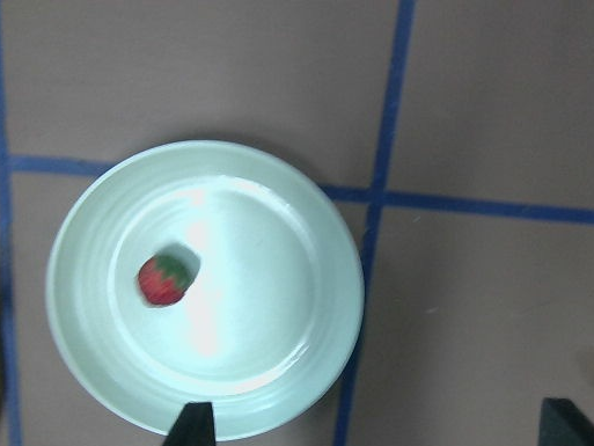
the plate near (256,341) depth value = 0.372 m.
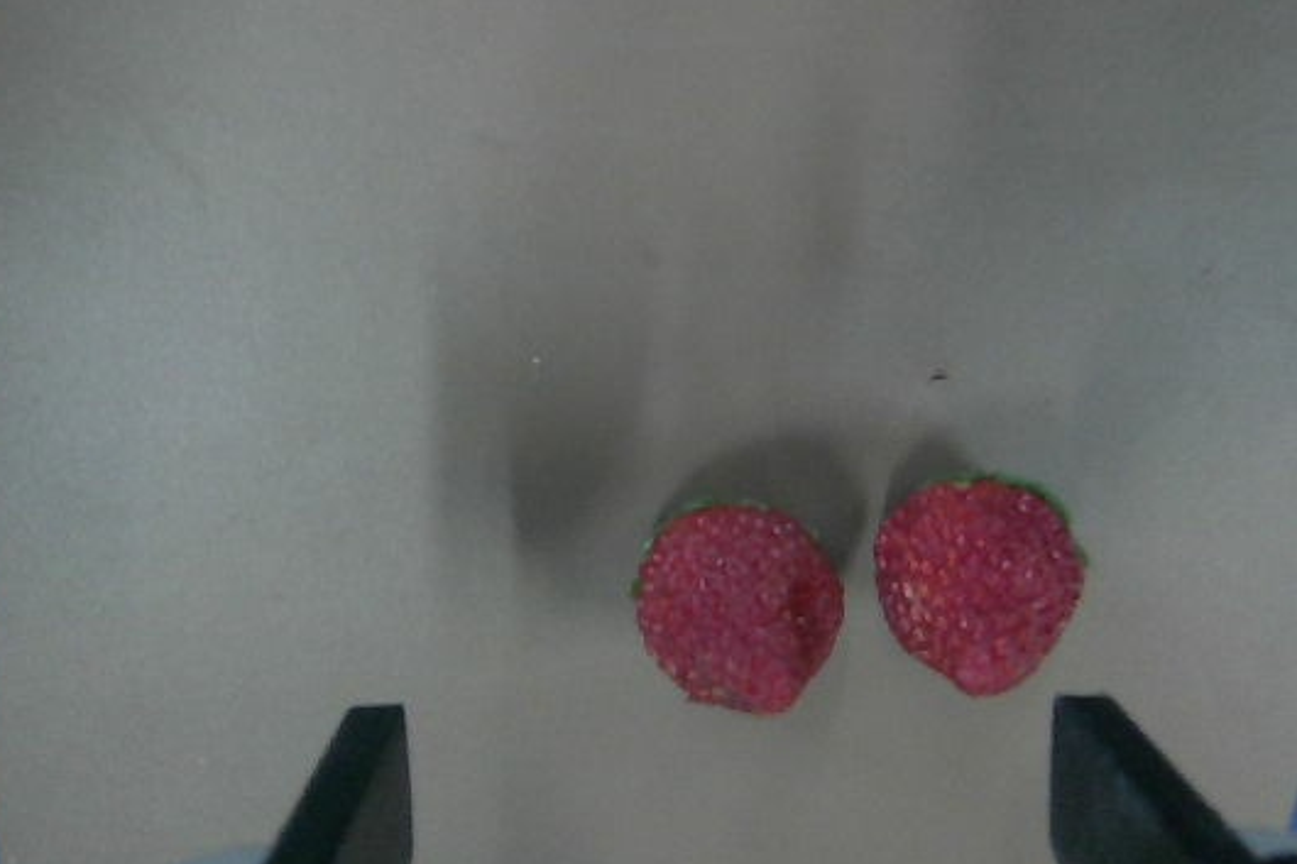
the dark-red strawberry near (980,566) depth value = 0.166 m.
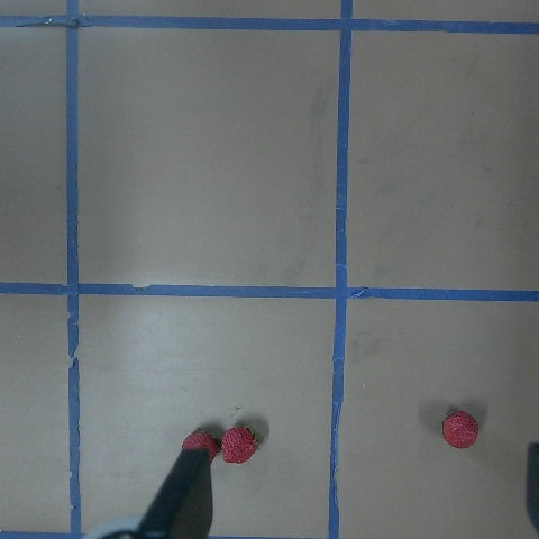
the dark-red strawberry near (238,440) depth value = 0.455 m.
